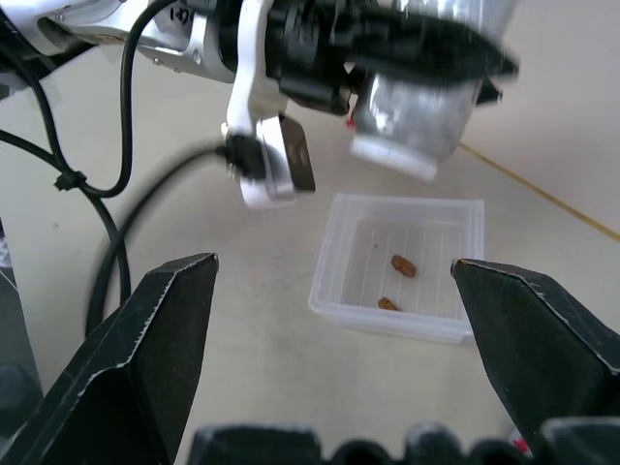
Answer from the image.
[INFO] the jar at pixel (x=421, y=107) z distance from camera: 15.1 centimetres
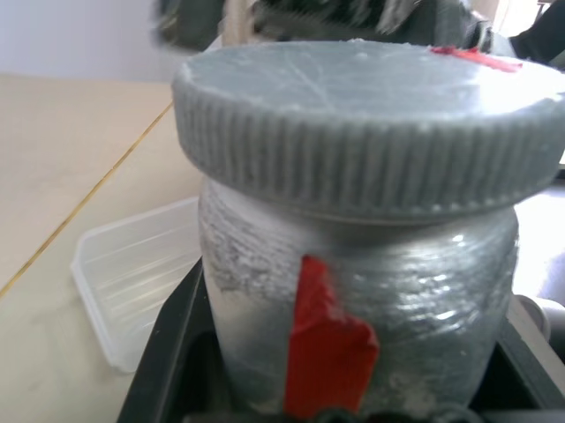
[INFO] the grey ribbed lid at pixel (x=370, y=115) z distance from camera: 4.5 centimetres
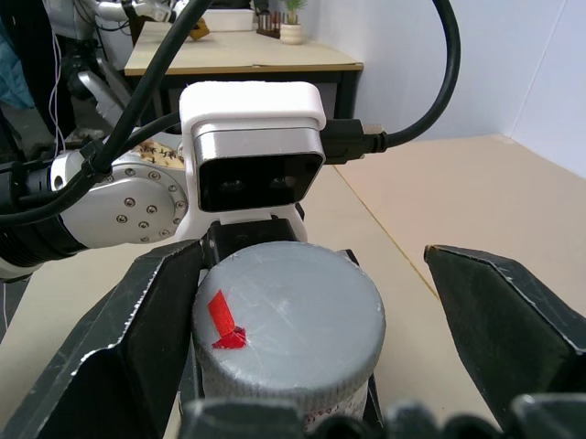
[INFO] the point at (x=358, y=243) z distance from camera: 42.8 centimetres
